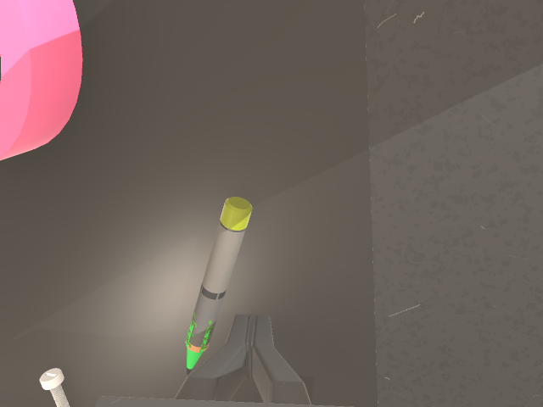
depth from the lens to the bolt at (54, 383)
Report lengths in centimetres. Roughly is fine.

24cm.

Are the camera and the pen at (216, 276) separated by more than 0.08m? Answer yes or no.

Yes

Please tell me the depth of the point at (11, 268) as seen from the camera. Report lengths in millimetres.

The point at (11, 268) sits about 226mm away.

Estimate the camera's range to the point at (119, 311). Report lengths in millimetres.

The point at (119, 311) sits about 211mm away.

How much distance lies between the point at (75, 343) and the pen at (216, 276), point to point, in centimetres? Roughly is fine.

roughly 11cm

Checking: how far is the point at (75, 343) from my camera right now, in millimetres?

Depth: 233mm.

